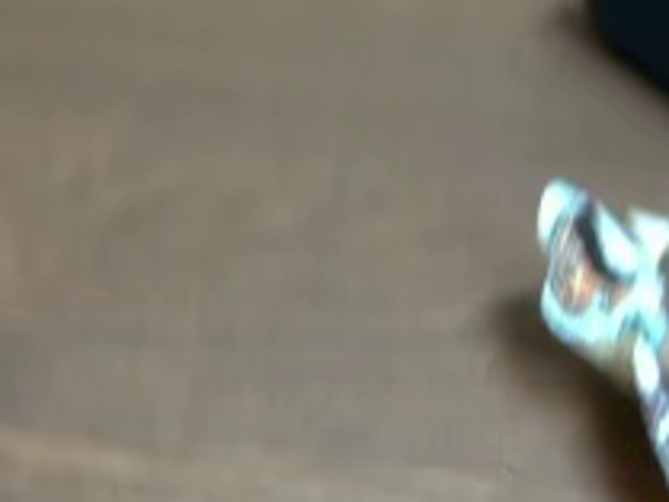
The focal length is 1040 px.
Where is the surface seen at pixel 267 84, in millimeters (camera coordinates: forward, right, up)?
(451, -30, 71)

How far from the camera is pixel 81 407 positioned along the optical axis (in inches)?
11.26

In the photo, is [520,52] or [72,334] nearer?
[72,334]

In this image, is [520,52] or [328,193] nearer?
[328,193]

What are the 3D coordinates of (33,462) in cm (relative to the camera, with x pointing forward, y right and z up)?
(26.8, -8.0, -5.7)

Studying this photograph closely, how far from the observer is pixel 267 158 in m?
0.405

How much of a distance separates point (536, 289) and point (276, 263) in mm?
88

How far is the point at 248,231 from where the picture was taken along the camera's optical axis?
36.7cm

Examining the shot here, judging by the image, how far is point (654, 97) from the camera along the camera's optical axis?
506 millimetres

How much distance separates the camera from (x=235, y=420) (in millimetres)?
296

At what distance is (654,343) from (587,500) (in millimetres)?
47

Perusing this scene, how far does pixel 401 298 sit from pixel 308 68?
15.4cm

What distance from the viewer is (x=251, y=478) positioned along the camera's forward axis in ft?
0.922

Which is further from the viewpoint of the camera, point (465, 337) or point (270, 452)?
point (465, 337)

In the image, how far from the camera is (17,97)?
0.406m

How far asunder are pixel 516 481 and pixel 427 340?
5.6 centimetres

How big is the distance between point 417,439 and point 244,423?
0.050 meters

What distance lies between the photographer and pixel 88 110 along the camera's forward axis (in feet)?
1.337

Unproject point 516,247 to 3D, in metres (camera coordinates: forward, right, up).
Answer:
(0.390, 0.062, 0.001)

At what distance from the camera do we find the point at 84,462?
27.2 cm

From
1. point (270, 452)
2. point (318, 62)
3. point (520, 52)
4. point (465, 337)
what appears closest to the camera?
point (270, 452)

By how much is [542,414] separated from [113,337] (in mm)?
129

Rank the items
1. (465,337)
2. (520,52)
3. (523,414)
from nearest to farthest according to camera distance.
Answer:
(523,414) < (465,337) < (520,52)
